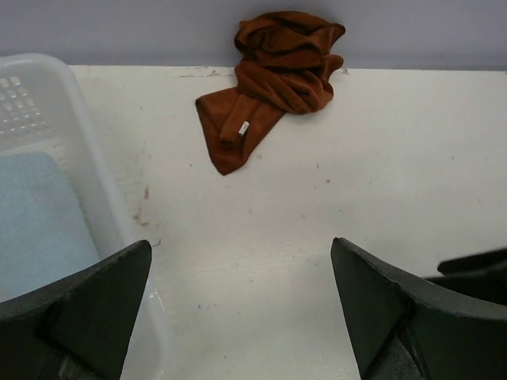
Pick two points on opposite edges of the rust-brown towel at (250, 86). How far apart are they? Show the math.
Actual size ≈ 25.5 cm
Edge pixels: (201, 122), (338, 24)
Size in the image = √((338 − 201)² + (122 − 24)²) = 168 px
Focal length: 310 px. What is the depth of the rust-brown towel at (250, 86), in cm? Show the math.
Depth = focal length × actual size ÷ size in the image = 310 × 25.5 ÷ 168 = 47.1 cm
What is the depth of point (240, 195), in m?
0.42
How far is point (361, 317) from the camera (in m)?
0.11
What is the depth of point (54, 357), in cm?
7.6
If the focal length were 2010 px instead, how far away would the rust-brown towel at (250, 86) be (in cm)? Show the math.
Depth = focal length × actual size ÷ size in the image = 2010 × 25.5 ÷ 168 = 305.1 cm
